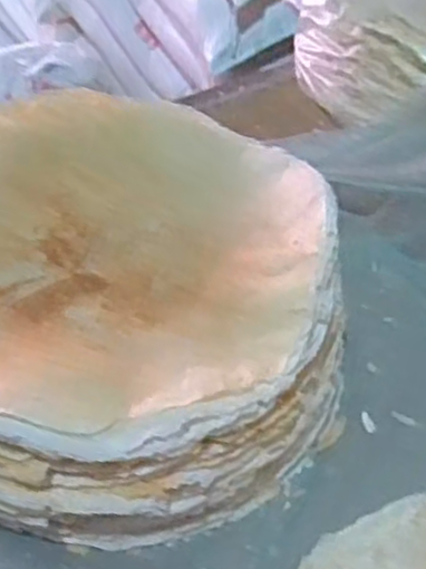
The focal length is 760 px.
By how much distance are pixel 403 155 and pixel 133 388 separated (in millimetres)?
418

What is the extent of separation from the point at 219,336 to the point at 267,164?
18.4 centimetres

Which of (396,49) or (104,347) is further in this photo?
(396,49)

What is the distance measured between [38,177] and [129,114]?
108mm

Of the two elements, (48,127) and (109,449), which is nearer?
(109,449)

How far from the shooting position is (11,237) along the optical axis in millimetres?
590

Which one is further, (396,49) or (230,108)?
(230,108)

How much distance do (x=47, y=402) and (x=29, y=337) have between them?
0.222ft

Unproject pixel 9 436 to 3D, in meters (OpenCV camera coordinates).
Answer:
(-0.121, 0.090, 0.438)

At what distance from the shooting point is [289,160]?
0.636 m

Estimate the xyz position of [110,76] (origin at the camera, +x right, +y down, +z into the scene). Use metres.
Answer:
(-0.234, -0.467, 1.761)

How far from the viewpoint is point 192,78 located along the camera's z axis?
57.44 inches

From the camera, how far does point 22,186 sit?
631mm

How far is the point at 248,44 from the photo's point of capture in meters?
1.270

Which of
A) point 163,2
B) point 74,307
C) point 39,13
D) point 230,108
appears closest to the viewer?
point 74,307

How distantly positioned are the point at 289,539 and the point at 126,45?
53.06 inches

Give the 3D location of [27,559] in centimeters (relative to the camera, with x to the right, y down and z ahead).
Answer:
(-13.5, 20.1, 53.0)

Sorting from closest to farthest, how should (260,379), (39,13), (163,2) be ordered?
(260,379) → (163,2) → (39,13)

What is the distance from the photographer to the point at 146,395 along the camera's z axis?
471 millimetres

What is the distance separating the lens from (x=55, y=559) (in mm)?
528

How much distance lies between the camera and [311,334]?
0.515 metres

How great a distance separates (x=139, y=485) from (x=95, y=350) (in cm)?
9.5

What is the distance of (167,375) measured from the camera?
1.596 ft
